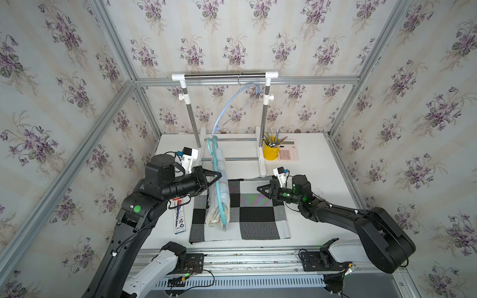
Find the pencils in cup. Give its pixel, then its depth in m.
(271, 141), 1.065 m
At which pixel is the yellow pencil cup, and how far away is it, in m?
(269, 153), 1.037 m
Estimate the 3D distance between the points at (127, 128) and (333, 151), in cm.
121.2
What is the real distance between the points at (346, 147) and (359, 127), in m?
0.162
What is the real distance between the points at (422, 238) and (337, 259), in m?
0.363
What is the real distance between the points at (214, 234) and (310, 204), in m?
0.437
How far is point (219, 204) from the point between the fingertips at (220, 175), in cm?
9.1
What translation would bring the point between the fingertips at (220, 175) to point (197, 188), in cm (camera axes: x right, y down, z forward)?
-5.9, 2.5, -8.2
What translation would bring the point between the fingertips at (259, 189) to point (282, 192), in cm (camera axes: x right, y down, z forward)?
8.7, -0.4, -7.6
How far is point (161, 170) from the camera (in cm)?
42.6
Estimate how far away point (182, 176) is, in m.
0.513
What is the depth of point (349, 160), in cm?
110.6
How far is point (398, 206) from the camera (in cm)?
78.0
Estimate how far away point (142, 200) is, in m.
0.415
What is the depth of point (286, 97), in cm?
108.1
